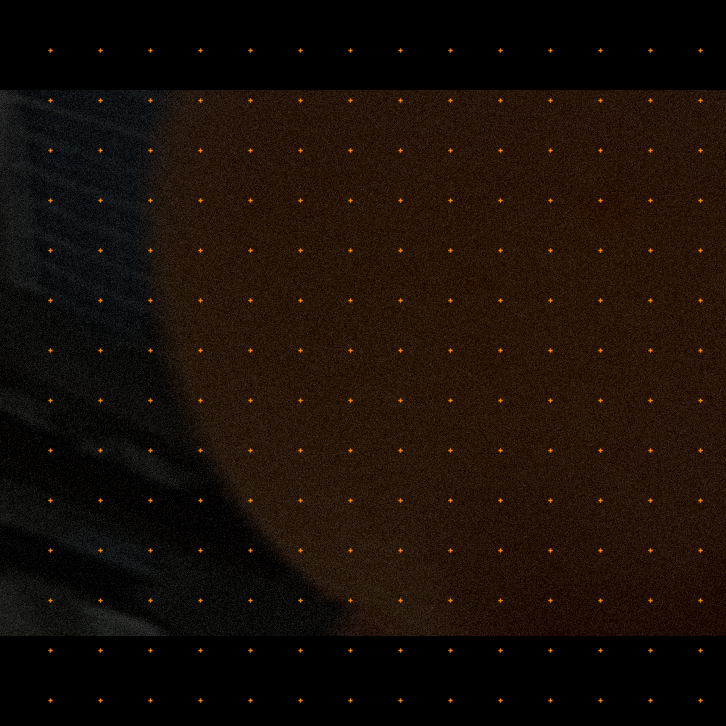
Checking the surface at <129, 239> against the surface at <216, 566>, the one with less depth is the surface at <216, 566>.
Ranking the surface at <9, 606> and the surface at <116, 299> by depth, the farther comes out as the surface at <116, 299>.
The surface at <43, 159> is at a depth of 96.0 cm.
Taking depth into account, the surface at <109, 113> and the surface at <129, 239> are 17.2 cm apart.
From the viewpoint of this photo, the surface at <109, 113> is 85.0 cm away.
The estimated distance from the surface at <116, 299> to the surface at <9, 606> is 52.6 cm.
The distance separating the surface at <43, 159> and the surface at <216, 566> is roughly 86.9 cm.
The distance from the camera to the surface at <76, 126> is 89.6 cm.
